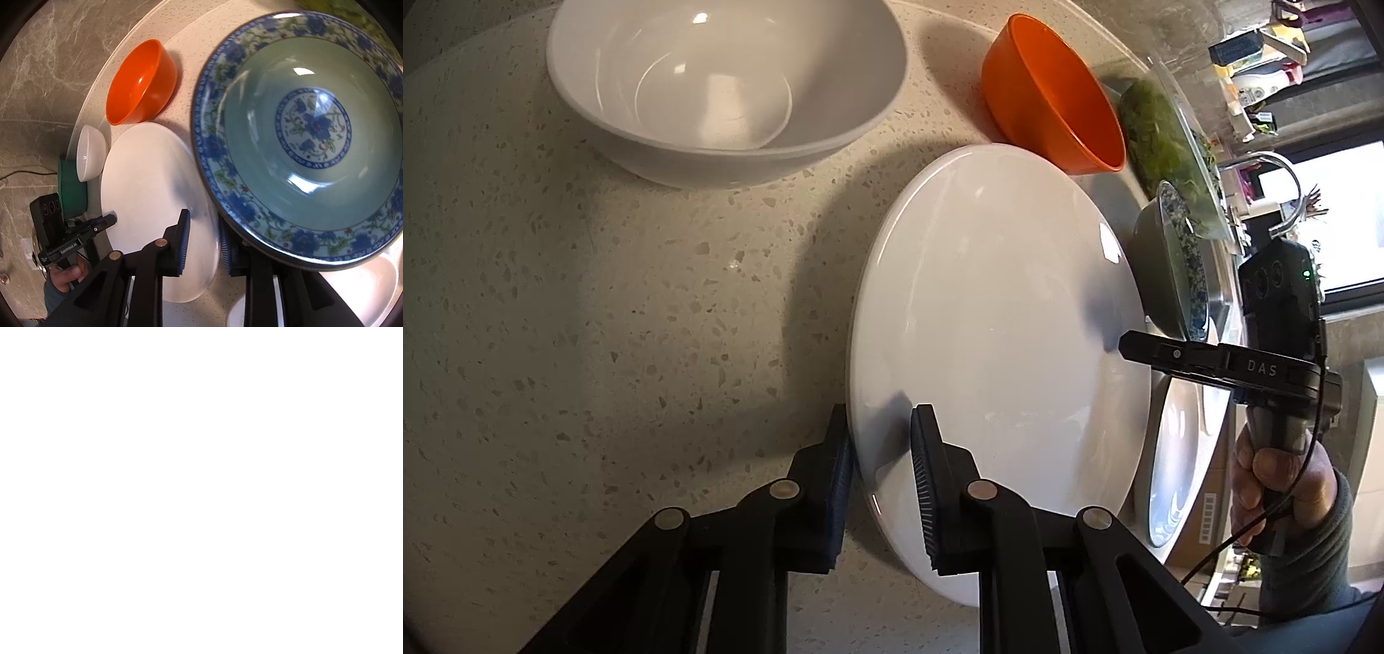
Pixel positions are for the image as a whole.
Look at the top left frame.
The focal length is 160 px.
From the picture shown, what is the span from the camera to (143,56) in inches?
6.39

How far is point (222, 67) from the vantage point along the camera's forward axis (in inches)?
3.16

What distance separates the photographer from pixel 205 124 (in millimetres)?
86

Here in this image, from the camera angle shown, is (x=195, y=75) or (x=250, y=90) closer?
(x=250, y=90)

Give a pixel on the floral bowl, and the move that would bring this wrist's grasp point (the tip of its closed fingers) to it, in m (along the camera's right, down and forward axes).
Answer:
(310, 140), offset (0.074, -0.059, -0.042)

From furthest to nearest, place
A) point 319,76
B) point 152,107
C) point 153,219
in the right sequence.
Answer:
point 153,219 → point 152,107 → point 319,76

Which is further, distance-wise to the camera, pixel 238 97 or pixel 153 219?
pixel 153 219

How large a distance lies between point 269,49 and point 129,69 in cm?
19.7

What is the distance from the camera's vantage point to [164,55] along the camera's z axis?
11.7cm

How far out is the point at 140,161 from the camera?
0.558 ft

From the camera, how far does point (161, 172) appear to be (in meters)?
0.156

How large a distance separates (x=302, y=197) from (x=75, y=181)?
0.499 metres

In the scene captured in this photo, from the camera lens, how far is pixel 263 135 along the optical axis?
0.100 m

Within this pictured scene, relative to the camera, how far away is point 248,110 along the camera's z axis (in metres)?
0.100

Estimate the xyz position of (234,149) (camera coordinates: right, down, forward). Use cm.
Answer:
(2.0, -1.4, 9.3)

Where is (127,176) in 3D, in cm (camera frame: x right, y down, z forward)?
(-9.8, 0.6, 18.7)

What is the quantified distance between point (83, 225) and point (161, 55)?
25.5 cm

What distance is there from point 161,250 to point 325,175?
11.2 cm
